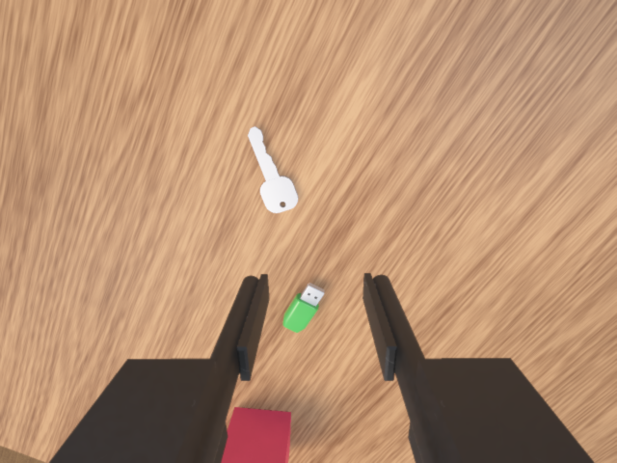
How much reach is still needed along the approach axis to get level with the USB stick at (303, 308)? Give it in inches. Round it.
4 in from the fingertips.

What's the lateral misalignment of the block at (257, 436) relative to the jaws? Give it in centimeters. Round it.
From here, 4 cm to the left.

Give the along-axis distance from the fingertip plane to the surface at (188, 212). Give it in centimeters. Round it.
Approximately 11 cm.

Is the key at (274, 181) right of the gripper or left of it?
I'd say left.

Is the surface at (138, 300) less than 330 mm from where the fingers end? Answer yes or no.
yes

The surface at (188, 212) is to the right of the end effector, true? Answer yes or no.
no

